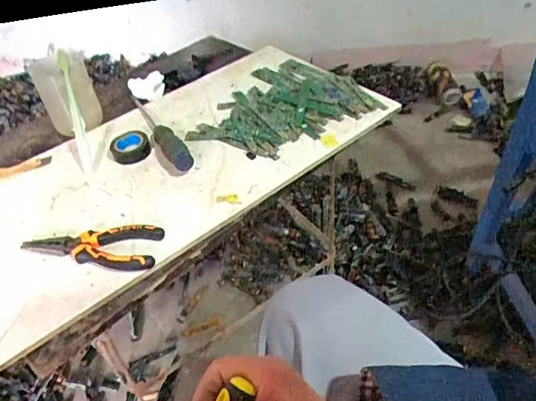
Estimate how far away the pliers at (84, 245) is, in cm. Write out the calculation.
Edges: (29, 240), (160, 240)
Real size across the line of sight ≈ 14.8 cm
Size in the image = 160 - 29 = 131 px
Focal length ≈ 470 px
Depth = focal length * real size / size in the image = 470 * 14.8 / 131 = 53.1 cm
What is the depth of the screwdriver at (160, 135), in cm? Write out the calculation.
Edges: (134, 102), (192, 166)
Real size across the line of sight ≈ 12.9 cm
Size in the image = sqrt((192 - 134)^2 + (166 - 102)^2) = 86 px
Depth = focal length * real size / size in the image = 470 * 12.9 / 86 = 70.5 cm
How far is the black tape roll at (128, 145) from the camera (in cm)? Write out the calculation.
Edges: (109, 147), (151, 147)
Real size across the line of sight ≈ 5.9 cm
Size in the image = 151 - 109 = 42 px
Depth = focal length * real size / size in the image = 470 * 5.9 / 42 = 66.0 cm
